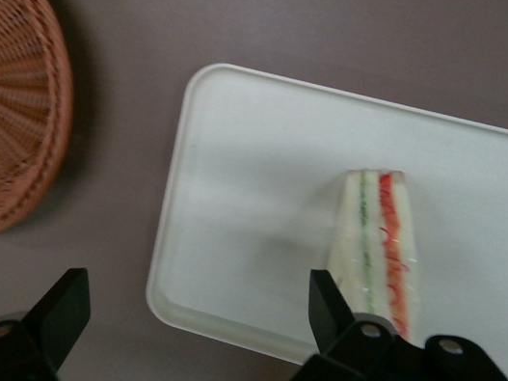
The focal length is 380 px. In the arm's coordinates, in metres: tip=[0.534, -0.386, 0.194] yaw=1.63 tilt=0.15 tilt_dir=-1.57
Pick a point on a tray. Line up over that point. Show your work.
Tray: pixel (247, 208)
Going straight down, the gripper lands at: (247, 178)
Error right in the picture ≈ 0.000 m
Error up in the picture ≈ -0.029 m
Picture right, in the arm's axes = (cos(yaw), sin(yaw)) = (cos(1.63), sin(1.63)) = (-0.059, 0.998)
Picture up, in the arm's axes = (-sin(yaw), cos(yaw)) = (-0.998, -0.059)
Move = error right · picture right + error up · picture up = 0.000 · (-0.059, 0.998) + (-0.029) · (-0.998, -0.059) = (0.029, 0.002) m
New position = tip + move = (0.534, -0.386) + (0.029, 0.002) = (0.563, -0.384) m
Length of the move = √(0.029² + 0.002²) = 0.029 m
Lined up before moving (within 0.02 m)? 0.029 ≥ 0.02, so no
